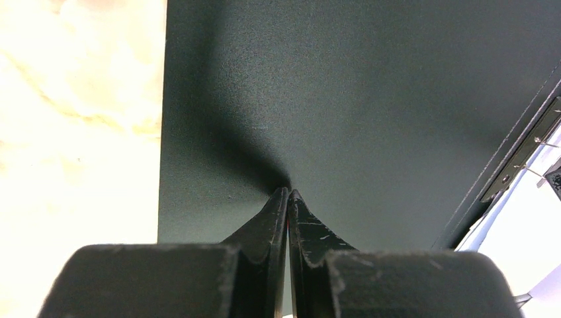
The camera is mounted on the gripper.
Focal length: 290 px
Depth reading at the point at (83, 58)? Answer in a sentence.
The camera is 8.6 centimetres from the point at (83, 58).
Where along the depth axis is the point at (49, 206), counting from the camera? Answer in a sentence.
The point at (49, 206) sits about 10.7 centimetres away.
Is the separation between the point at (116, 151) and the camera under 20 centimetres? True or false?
True
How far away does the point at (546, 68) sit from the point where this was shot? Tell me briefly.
Maybe 18.3 centimetres.
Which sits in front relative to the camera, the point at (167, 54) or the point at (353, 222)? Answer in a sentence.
The point at (167, 54) is nearer.
